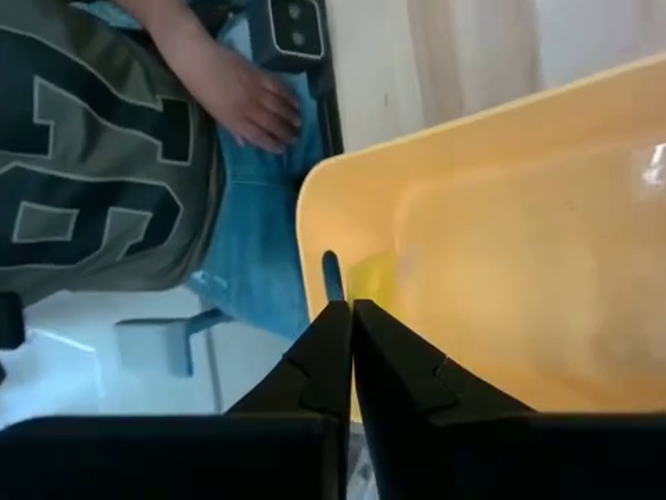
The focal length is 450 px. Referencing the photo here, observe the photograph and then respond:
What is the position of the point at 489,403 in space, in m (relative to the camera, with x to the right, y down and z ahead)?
(0.021, 0.021, 0.061)

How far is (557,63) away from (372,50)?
12.1 centimetres

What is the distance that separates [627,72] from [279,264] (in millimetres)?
558

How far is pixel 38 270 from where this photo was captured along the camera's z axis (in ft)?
1.824

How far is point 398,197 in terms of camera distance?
291 millimetres

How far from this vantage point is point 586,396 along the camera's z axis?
23.6 centimetres

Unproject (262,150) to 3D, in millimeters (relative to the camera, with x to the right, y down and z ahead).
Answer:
(-99, -140, 634)

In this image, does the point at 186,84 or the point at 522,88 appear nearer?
the point at 522,88

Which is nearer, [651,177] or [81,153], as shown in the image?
[651,177]

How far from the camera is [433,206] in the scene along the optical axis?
0.938 ft

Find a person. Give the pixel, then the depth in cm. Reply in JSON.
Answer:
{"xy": [42, 153], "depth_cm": 51.3}

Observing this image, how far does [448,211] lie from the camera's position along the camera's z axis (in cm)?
28.0

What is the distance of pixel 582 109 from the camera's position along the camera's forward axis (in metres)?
0.177

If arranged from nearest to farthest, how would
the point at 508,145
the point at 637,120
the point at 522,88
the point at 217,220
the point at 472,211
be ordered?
the point at 637,120 → the point at 508,145 → the point at 522,88 → the point at 472,211 → the point at 217,220

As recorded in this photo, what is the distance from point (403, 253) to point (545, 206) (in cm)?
9.6

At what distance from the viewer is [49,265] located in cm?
56.4

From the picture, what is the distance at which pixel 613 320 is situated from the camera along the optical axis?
228 millimetres

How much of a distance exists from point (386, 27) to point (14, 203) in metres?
0.463
